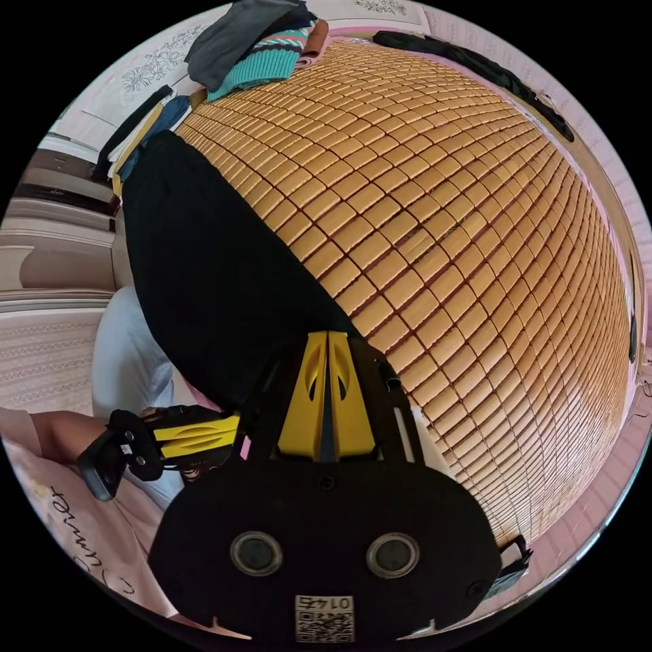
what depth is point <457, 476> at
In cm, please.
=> Somewhere near 14.9 centimeters.
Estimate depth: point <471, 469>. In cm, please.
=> It's about 14.6 centimeters away.
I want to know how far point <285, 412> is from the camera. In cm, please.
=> Close to 6.9 centimeters.
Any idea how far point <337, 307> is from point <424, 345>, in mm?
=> approx 82 millimeters
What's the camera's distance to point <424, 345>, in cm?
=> That's 15.2 centimeters.
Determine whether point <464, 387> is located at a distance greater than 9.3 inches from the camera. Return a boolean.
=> False
